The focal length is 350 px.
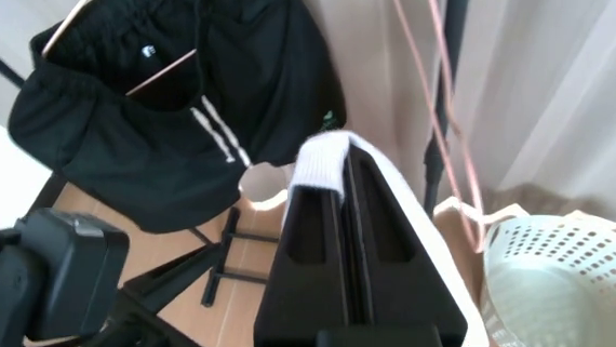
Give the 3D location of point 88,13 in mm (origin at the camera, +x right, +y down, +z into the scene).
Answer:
(-276, -200, 437)

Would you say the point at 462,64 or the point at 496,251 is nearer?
the point at 462,64

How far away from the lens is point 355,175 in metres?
0.11

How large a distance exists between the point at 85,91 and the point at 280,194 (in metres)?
1.08

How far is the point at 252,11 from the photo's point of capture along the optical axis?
0.53 metres

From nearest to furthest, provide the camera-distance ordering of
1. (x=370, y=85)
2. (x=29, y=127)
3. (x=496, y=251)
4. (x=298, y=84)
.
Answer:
(x=29, y=127) → (x=298, y=84) → (x=370, y=85) → (x=496, y=251)

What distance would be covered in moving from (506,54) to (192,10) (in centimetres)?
61.9

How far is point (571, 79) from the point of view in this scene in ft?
2.27

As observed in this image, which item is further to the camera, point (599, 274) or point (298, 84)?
point (599, 274)

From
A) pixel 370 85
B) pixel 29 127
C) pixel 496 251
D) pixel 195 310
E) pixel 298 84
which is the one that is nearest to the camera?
pixel 29 127

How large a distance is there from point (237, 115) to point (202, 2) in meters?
0.19

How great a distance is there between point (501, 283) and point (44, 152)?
1.25 metres

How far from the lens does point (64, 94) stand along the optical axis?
17.81 inches

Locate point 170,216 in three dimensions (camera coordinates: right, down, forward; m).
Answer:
(-0.283, 0.089, 0.723)

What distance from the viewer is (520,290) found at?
1122 millimetres

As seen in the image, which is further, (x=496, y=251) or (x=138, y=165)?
(x=496, y=251)

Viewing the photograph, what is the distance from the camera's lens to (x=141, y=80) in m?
0.53

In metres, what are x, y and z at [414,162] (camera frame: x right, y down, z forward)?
(0.319, -0.032, 1.058)

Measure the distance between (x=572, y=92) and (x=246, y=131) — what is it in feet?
2.22

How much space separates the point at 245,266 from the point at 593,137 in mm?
1194

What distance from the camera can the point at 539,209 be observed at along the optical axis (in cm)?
120.6

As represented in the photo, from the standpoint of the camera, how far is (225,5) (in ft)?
1.65

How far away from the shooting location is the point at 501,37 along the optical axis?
696mm
